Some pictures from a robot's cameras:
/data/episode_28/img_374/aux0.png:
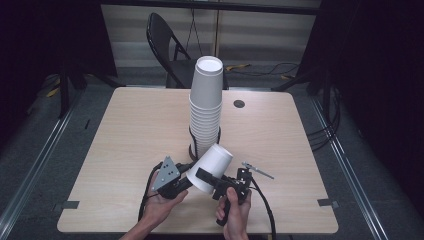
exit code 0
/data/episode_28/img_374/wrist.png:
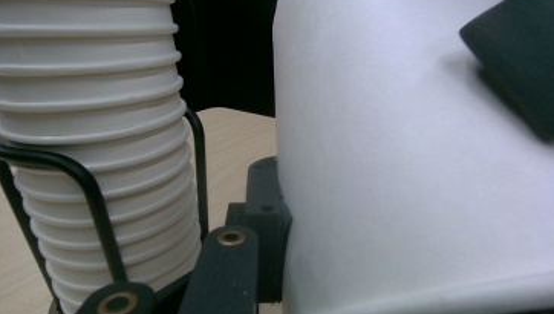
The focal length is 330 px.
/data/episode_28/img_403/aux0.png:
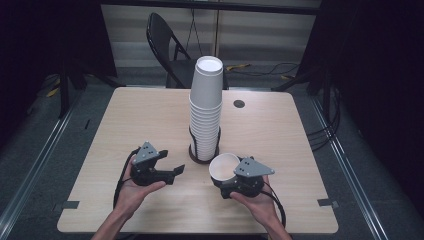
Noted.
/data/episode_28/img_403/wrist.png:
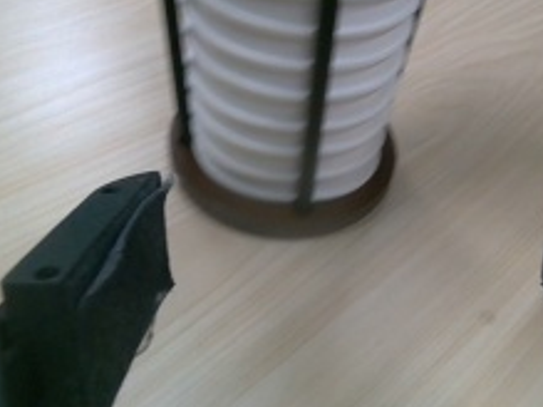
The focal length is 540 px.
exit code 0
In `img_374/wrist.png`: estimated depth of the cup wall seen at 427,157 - 6 centimetres
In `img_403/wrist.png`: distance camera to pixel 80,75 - 29 centimetres
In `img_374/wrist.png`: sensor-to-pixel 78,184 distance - 13 centimetres
